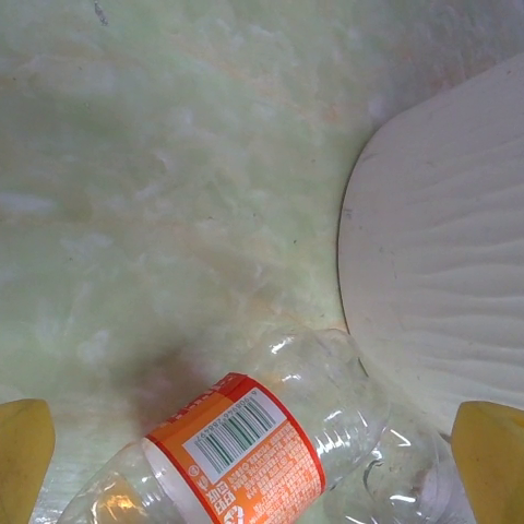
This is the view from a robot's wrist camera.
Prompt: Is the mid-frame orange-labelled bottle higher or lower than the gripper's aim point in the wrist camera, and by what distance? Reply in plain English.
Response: 5.0 cm down relative to the gripper axis.

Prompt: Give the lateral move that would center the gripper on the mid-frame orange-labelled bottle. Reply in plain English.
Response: My estimate is 0.1 cm to the left.

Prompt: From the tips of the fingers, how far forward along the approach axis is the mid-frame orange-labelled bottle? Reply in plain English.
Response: About 2.2 cm.

